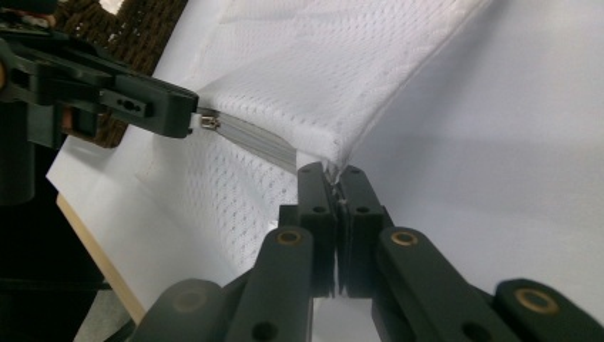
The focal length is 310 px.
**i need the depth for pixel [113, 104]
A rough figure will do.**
around 16 cm

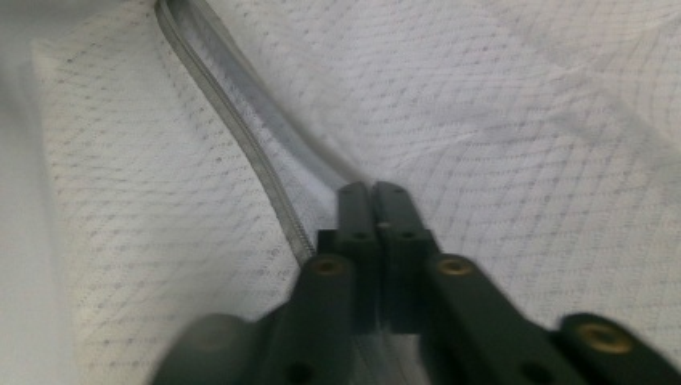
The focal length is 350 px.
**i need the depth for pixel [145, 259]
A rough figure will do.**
around 12 cm

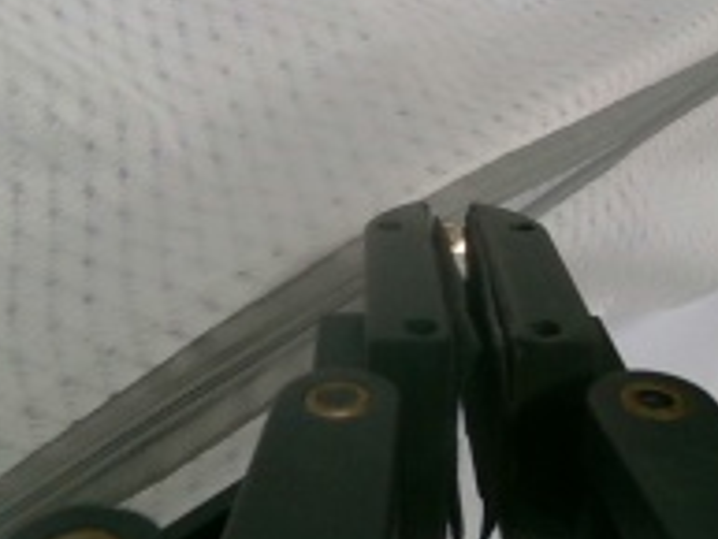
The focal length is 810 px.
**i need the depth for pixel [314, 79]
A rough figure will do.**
around 18 cm

